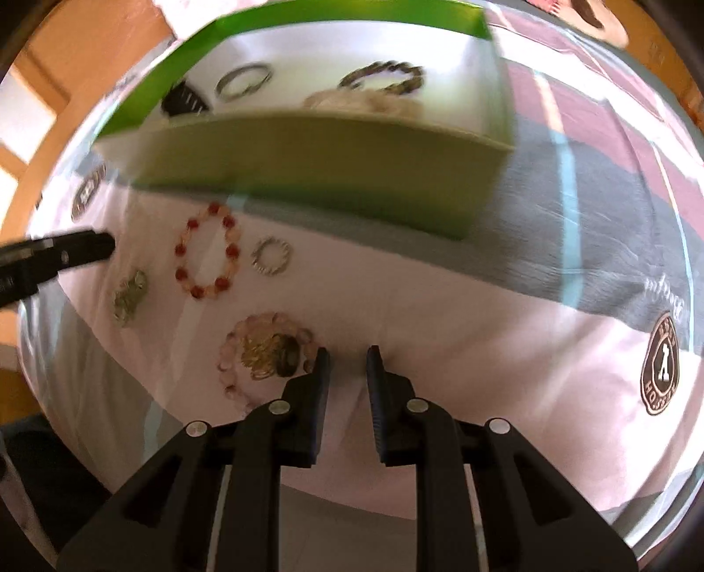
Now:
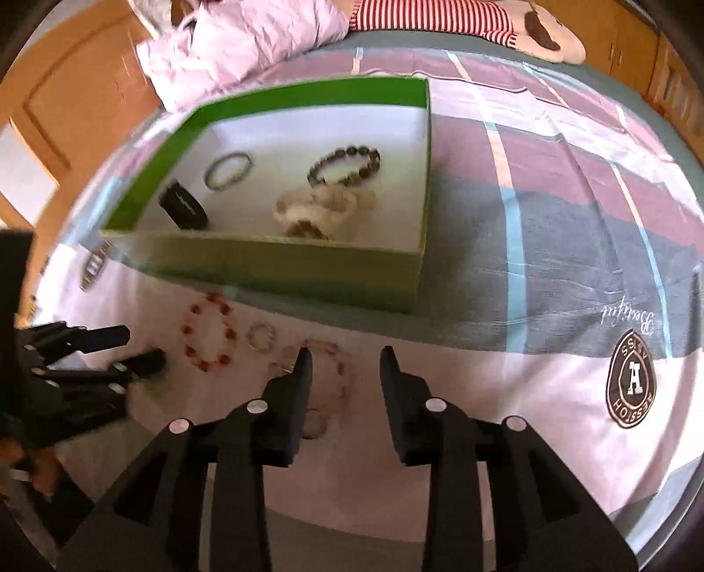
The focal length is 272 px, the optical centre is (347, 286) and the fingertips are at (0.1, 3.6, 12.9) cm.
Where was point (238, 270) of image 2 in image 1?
[250, 173]
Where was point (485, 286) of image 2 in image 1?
[542, 225]
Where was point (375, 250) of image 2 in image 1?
[447, 134]
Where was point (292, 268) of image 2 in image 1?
[324, 165]
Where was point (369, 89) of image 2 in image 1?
[416, 8]
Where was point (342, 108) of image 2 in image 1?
[384, 25]
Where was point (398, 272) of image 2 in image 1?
[469, 176]
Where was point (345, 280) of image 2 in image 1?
[393, 186]
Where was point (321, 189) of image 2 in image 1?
[358, 92]
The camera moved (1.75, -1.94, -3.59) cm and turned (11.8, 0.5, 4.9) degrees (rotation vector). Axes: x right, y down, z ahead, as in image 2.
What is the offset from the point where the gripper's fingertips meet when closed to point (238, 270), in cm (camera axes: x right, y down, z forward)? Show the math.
In image 1: (250, 173)
Lens distortion: too large to triangulate
Depth: about 17.2 cm
Right of the camera: about -7.4 cm
Down from the camera: about -1.1 cm
From the fingertips = (right, down, depth) - fingertips = (-7.4, -1.1, 17.2) - (0.1, 3.6, 12.9) = (-7.5, -4.7, 4.3) cm
Would the fingertips close on that exact spot? no
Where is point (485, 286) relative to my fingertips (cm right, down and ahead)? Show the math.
In image 1: (542, 225)
Lens distortion: too large to triangulate
Depth: about 17.6 cm
Right of the camera: about 9.9 cm
Down from the camera: about 0.0 cm
From the fingertips = (right, down, depth) - fingertips = (9.9, 0.0, 17.6) - (0.1, 3.6, 12.9) = (9.8, -3.6, 4.7) cm
Would the fingertips close on that exact spot? no
